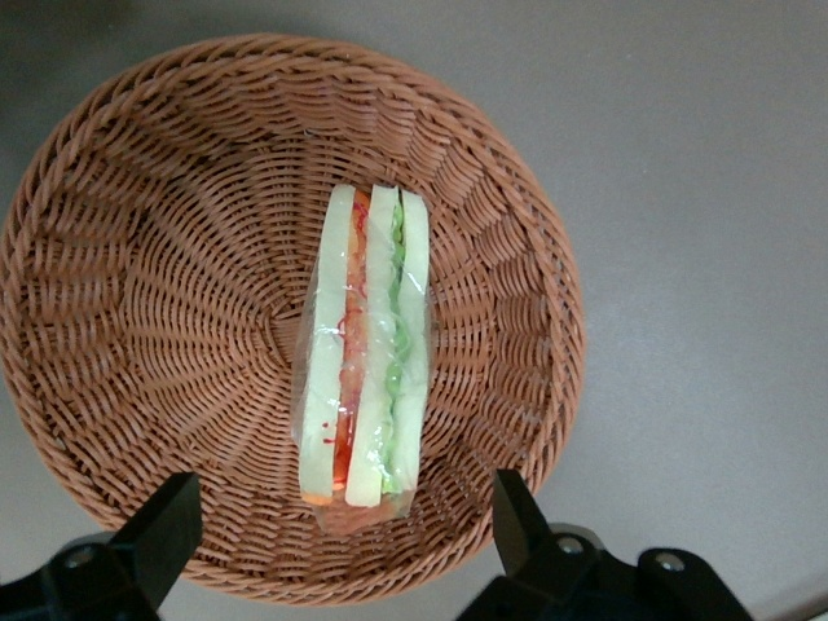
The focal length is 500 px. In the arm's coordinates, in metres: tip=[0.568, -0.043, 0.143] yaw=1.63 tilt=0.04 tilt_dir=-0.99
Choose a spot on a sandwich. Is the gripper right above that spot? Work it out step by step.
Sandwich: pixel (364, 348)
Going straight down, the gripper lands at: (385, 453)
Error right in the image ≈ -0.010 m
Error up in the image ≈ 0.032 m
Image right, in the arm's axes = (cos(yaw), sin(yaw)) = (cos(1.63), sin(1.63)) = (-0.059, 0.998)
Image up, in the arm's axes = (-sin(yaw), cos(yaw)) = (-0.998, -0.059)
Move = error right × image right + error up × image up = -0.010 × (-0.059, 0.998) + 0.032 × (-0.998, -0.059) = (-0.031, -0.012) m
New position = tip + move = (0.568, -0.043) + (-0.031, -0.012) = (0.537, -0.055) m
Length of the move = √((-0.031)² + (-0.012)²) = 0.033 m
Lined up (within 0.02 m)? 0.033 ≥ 0.02, so no
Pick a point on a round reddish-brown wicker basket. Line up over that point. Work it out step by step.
Round reddish-brown wicker basket: pixel (142, 258)
Going straight down, the gripper lands at: (385, 453)
Error right in the image ≈ -0.144 m
Error up in the image ≈ 0.064 m
Image right, in the arm's axes = (cos(yaw), sin(yaw)) = (cos(1.63), sin(1.63)) = (-0.059, 0.998)
Image up, in the arm's axes = (-sin(yaw), cos(yaw)) = (-0.998, -0.059)
Move = error right × image right + error up × image up = -0.144 × (-0.059, 0.998) + 0.064 × (-0.998, -0.059) = (-0.055, -0.147) m
New position = tip + move = (0.568, -0.043) + (-0.055, -0.147) = (0.513, -0.190) m
Length of the move = √((-0.055)² + (-0.147)²) = 0.157 m
Lined up before the move (within 0.02 m)? 0.157 ≥ 0.02, so no
